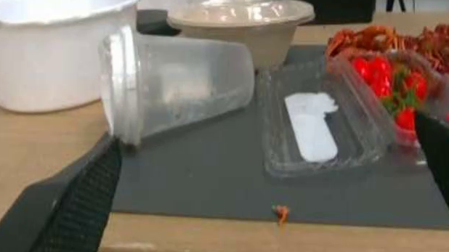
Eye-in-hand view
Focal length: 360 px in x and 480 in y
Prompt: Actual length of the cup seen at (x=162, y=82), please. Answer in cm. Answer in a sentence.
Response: It's about 15.7 cm long.

